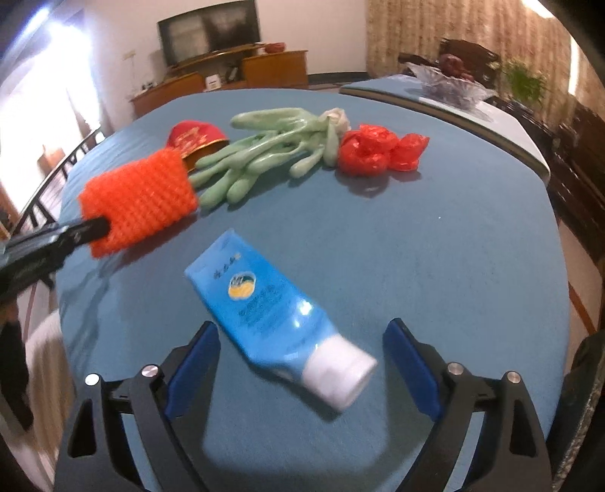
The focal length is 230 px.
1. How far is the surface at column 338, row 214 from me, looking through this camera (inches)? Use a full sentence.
The z-distance from the camera to the surface at column 338, row 214 is 6.8 inches.
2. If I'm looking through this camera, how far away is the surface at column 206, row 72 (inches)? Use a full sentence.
The camera sees the surface at column 206, row 72 at a depth of 73.9 inches.
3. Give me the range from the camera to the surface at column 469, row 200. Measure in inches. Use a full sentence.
The range from the camera to the surface at column 469, row 200 is 7.0 inches.
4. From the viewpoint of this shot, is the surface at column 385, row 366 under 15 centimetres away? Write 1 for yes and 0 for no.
1
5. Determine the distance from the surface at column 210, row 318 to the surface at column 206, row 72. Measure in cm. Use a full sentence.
From the surface at column 210, row 318 to the surface at column 206, row 72 it is 299.7 centimetres.
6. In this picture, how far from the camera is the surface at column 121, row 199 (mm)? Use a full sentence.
The range from the camera to the surface at column 121, row 199 is 141 millimetres.
